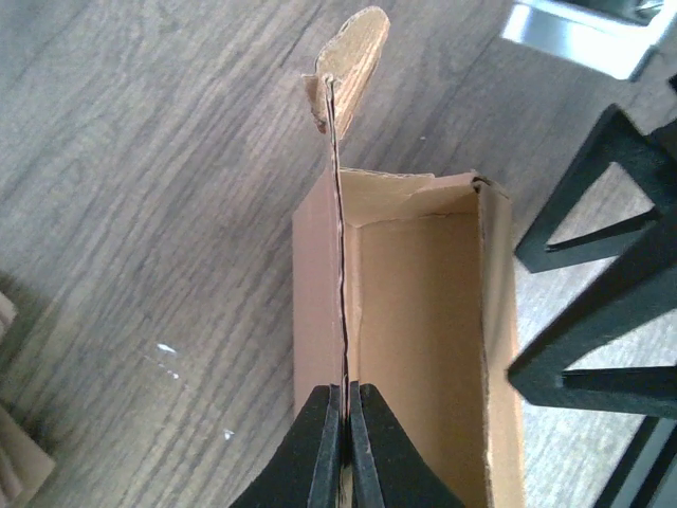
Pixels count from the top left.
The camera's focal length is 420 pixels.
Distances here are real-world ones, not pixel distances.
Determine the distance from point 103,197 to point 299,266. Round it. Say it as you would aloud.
Five inches.

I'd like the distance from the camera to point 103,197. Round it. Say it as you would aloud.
Ten inches.

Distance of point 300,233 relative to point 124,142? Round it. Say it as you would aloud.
Five inches.

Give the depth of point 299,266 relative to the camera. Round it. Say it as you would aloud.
Nine inches.

